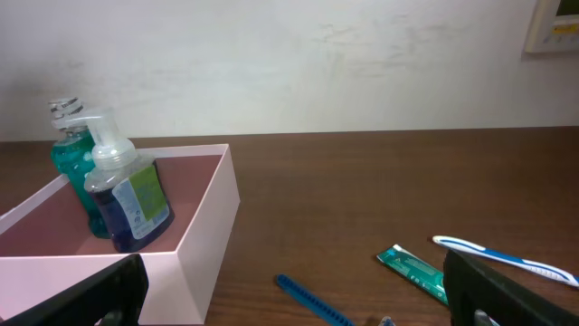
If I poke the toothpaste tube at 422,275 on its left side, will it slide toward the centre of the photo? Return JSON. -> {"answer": "no"}
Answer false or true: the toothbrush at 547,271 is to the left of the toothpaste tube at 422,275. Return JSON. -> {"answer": "false"}
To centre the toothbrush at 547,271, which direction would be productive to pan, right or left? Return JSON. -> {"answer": "right"}
